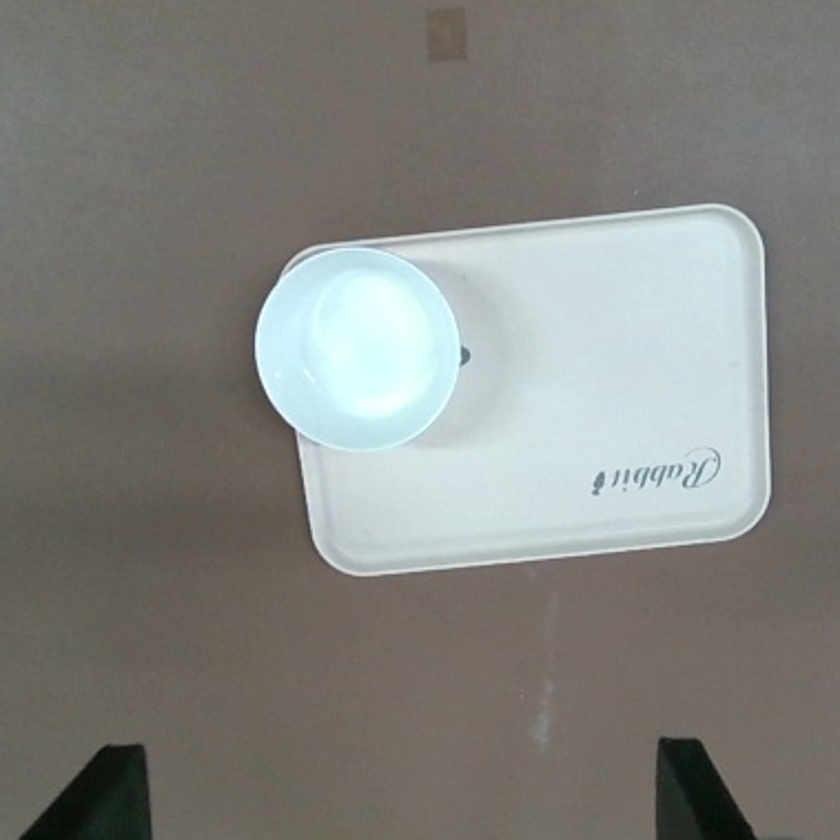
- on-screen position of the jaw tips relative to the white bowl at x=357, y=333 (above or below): Below.
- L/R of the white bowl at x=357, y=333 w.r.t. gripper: Left.
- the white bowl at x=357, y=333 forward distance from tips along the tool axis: 37.7 centimetres.
